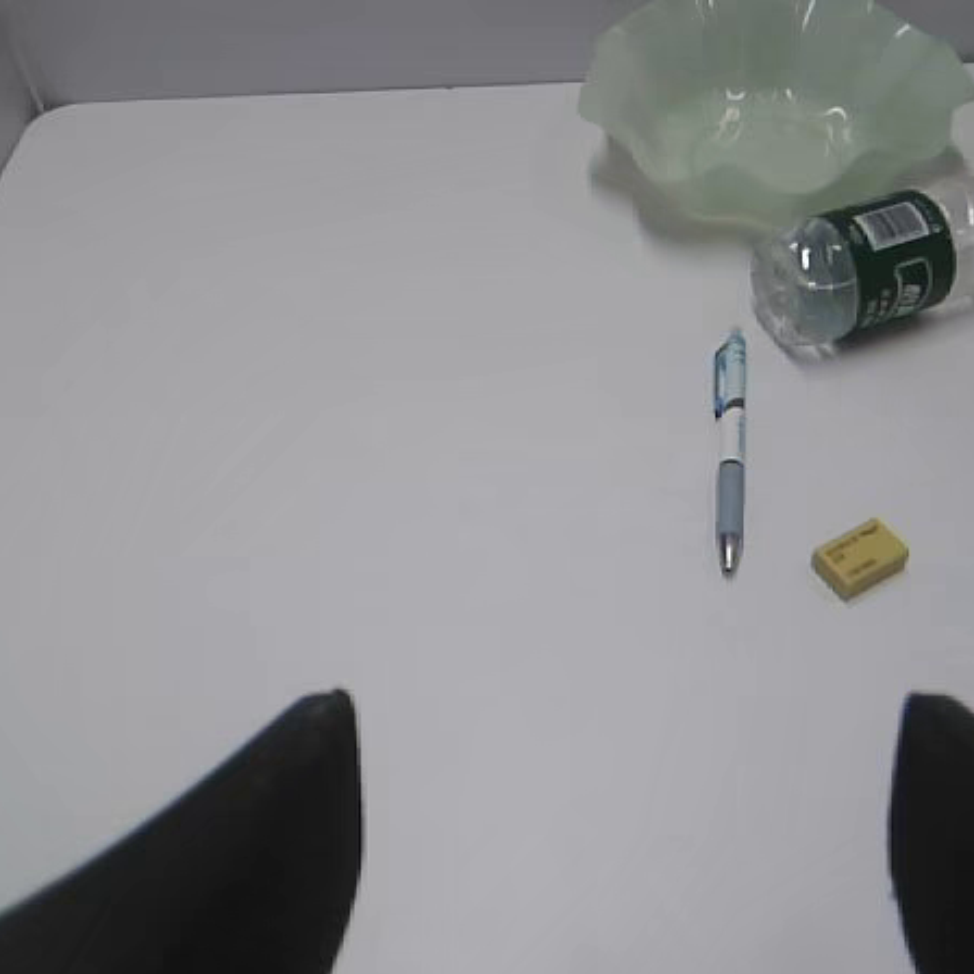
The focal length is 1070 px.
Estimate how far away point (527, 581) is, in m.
0.427
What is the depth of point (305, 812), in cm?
10.1
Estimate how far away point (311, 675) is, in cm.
39.9
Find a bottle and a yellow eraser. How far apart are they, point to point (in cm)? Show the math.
Bottle: pixel (862, 266), depth ≈ 48.6 cm
Yellow eraser: pixel (866, 555), depth ≈ 42.0 cm
Gap across the image ≈ 12.7 cm
Depth gap = 48.6 - 42.0 = 6.6 cm
Distance = sqrt(gap across the image^2 + depth gap^2) = sqrt(12.7^2 + 6.6^2) = 14.3 cm
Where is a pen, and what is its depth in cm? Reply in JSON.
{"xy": [731, 359], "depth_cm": 50.6}
